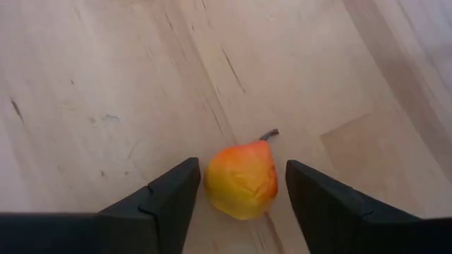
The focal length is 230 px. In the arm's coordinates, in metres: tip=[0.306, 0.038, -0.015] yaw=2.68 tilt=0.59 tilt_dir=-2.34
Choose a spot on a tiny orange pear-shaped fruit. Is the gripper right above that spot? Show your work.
Tiny orange pear-shaped fruit: at (241, 180)
Where the gripper would land: (246, 167)
Error right in the image ≈ -0.008 m
Error up in the image ≈ -0.006 m
Image right, in the arm's axes = (cos(yaw), sin(yaw)) = (cos(2.68), sin(2.68)) = (-0.895, 0.445)
Image up, in the arm's axes = (-sin(yaw), cos(yaw)) = (-0.445, -0.895)
Move = error right · image right + error up · image up = -0.008 · (-0.895, 0.445) + (-0.006) · (-0.445, -0.895) = (0.010, 0.002) m
Goal = tip + move = (0.306, 0.038) + (0.010, 0.002) = (0.316, 0.040) m
Distance to move = √(0.010² + 0.002²) = 0.010 m
Lined up (within 0.02 m)? 0.010 < 0.02, so yes
